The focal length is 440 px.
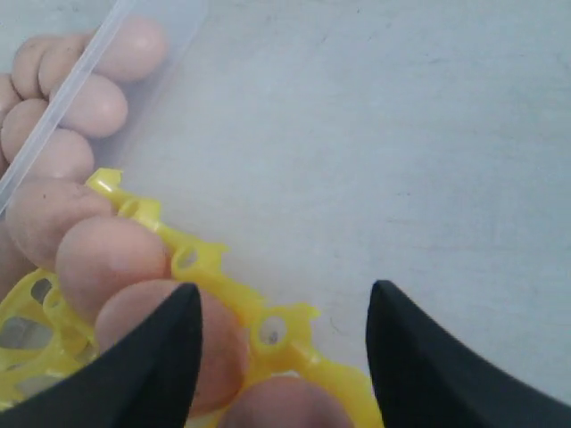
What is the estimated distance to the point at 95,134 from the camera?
0.282 meters

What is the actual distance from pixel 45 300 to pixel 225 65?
178mm

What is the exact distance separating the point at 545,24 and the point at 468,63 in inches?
1.38

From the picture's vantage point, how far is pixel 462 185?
18.2 cm

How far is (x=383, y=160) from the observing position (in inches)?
8.06

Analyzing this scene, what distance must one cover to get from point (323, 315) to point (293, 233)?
42mm

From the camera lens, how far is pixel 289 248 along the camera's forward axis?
207 millimetres

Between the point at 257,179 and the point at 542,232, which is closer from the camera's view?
the point at 542,232

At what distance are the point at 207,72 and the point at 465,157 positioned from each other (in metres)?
0.184

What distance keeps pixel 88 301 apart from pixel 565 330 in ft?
0.534

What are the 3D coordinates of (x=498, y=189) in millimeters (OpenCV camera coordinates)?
(84, -3, 174)

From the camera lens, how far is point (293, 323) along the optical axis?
156 millimetres

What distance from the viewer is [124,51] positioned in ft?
0.913

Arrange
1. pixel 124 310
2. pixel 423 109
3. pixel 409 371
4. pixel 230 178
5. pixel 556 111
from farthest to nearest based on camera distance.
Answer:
1. pixel 230 178
2. pixel 423 109
3. pixel 556 111
4. pixel 124 310
5. pixel 409 371

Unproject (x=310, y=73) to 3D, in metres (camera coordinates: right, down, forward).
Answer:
(0.015, -0.071, 0.254)

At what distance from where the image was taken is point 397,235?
0.607 ft

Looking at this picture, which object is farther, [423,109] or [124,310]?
[423,109]

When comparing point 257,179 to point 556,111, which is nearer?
point 556,111

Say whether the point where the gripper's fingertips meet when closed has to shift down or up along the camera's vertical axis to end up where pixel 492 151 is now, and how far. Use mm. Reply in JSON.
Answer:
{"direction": "up", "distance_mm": 50}

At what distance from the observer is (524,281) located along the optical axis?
15.6cm

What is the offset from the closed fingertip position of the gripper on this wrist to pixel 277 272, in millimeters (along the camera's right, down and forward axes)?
(-2, 4, 84)

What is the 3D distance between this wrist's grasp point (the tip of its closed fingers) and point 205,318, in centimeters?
2.7

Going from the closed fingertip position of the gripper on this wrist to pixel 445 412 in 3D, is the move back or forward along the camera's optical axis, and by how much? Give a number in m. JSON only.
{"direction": "back", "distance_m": 0.054}

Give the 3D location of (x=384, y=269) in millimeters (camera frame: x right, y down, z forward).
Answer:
(41, 30, 181)

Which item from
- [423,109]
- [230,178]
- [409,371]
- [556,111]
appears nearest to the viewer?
[409,371]

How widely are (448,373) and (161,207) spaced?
212 mm

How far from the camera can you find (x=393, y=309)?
0.322 ft
